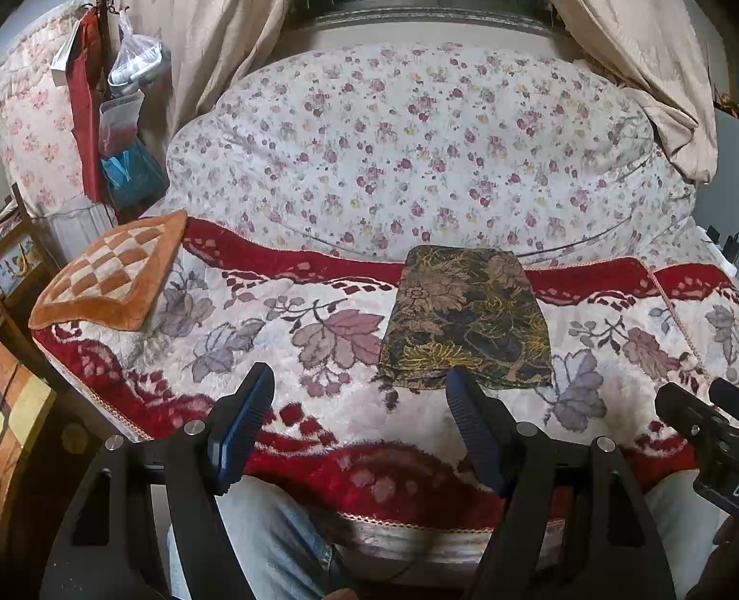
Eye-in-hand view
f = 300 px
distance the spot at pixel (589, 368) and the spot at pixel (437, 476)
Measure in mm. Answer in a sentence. As the crow flies, the spot at pixel (589, 368) to the spot at pixel (437, 476) is 277 millimetres.
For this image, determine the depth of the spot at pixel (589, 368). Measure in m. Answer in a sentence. The spot at pixel (589, 368) has a depth from the camera of 0.345 metres.
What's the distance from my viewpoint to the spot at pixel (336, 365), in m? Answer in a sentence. Seen from the camera, the spot at pixel (336, 365) lies at a depth of 0.391 metres.
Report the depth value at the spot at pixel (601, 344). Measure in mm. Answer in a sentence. Along the camera's viewing axis, the spot at pixel (601, 344) is 377 millimetres out.
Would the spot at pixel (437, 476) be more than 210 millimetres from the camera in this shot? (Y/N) Y
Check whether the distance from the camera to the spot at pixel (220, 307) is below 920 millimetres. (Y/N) Y
